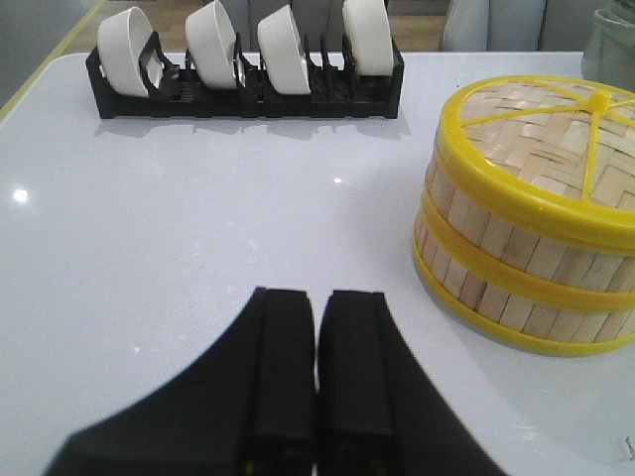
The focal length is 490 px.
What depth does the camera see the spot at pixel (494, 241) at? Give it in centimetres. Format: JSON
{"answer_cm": 35.8}

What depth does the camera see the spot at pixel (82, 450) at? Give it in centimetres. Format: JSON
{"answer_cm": 6.0}

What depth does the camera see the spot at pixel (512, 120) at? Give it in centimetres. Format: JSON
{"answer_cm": 37.8}

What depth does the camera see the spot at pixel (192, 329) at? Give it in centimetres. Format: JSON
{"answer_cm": 40.2}

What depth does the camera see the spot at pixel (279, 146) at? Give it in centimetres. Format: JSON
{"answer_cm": 62.2}

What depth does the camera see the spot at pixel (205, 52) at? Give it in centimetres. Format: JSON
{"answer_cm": 62.8}

